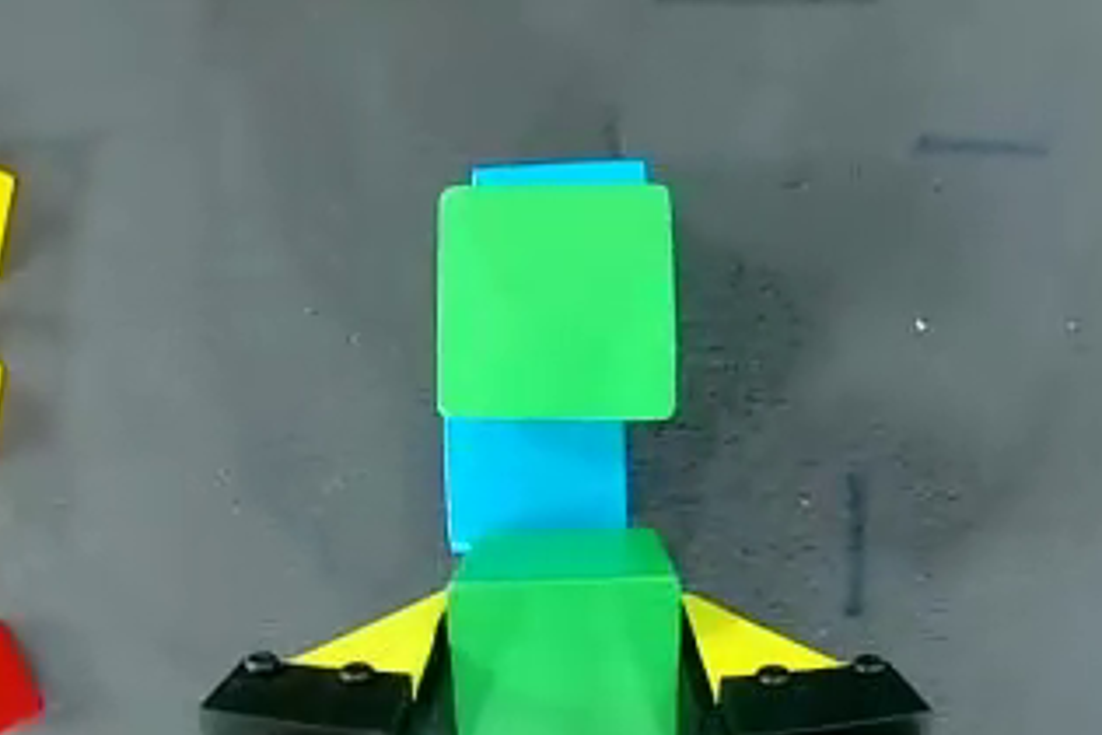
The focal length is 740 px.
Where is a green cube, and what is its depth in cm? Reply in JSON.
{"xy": [557, 316], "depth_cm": 9.2}
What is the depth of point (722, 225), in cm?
14.9
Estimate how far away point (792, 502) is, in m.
0.145
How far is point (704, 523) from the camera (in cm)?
14.5
